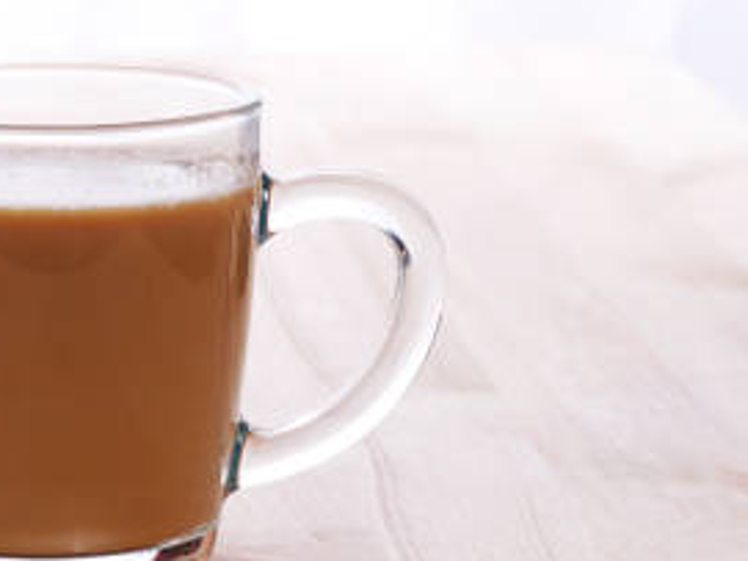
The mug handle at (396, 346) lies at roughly 70 centimetres from the camera.
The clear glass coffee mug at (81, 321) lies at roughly 66 centimetres from the camera.
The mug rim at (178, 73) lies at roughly 72 centimetres from the camera.
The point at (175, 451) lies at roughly 67 centimetres from the camera.
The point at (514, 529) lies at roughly 71 centimetres from the camera.
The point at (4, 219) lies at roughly 66 centimetres from the camera.
